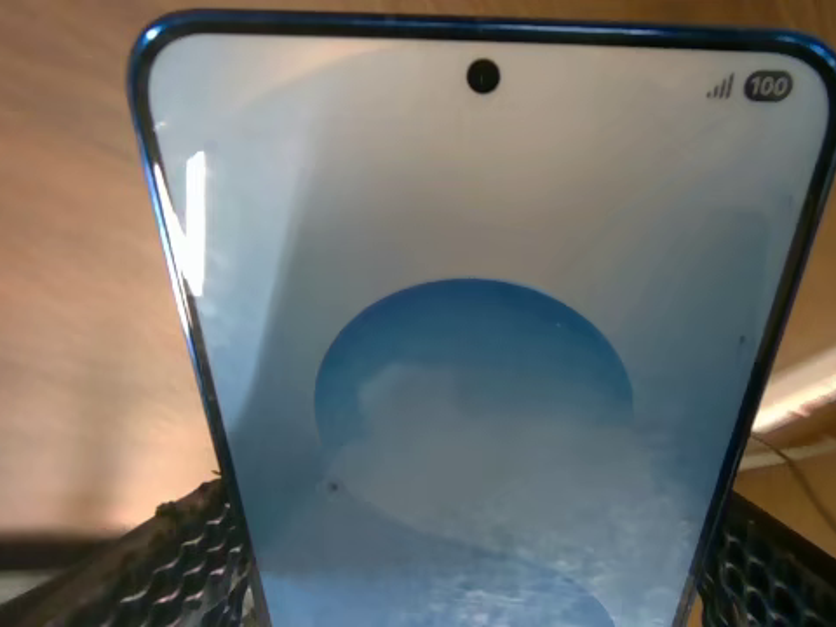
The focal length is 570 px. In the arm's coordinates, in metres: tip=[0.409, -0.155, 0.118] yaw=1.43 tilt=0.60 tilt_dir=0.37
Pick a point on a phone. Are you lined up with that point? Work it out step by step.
Phone: pixel (488, 208)
Going straight down, the gripper lands at: (477, 514)
Error right in the picture: about 0.008 m
Error up in the picture: about 0.052 m
Picture right, in the arm's axes = (cos(yaw), sin(yaw)) = (cos(1.43), sin(1.43)) = (0.140, 0.990)
Picture up, in the arm's axes = (-sin(yaw), cos(yaw)) = (-0.990, 0.140)
Move = error right * picture right + error up * picture up = 0.008 * (0.140, 0.990) + 0.052 * (-0.990, 0.140) = (-0.050, 0.015) m
Target = tip + move = (0.409, -0.155) + (-0.050, 0.015) = (0.359, -0.140) m
Length of the move = sqrt((-0.050)^2 + 0.015^2) = 0.052 m
Lined up (within 0.02 m)? 0.052 >= 0.02, so no
